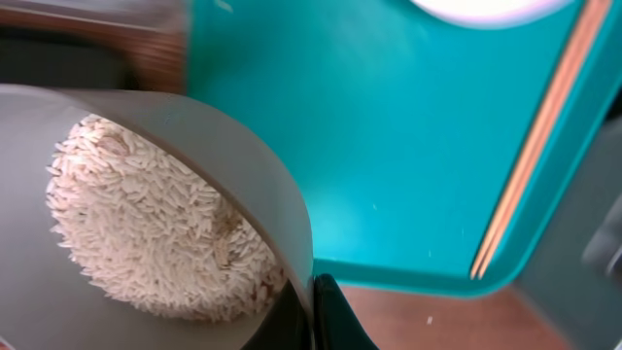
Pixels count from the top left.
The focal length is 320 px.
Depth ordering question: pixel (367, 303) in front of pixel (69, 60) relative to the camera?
no
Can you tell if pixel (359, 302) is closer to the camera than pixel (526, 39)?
no
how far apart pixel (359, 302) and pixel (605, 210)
8.4in
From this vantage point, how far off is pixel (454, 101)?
9.3in
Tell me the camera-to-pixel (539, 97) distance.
9.4in
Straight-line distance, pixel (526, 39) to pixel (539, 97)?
1.8in
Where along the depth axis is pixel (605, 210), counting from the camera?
8.9in
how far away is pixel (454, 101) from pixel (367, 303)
8.1in
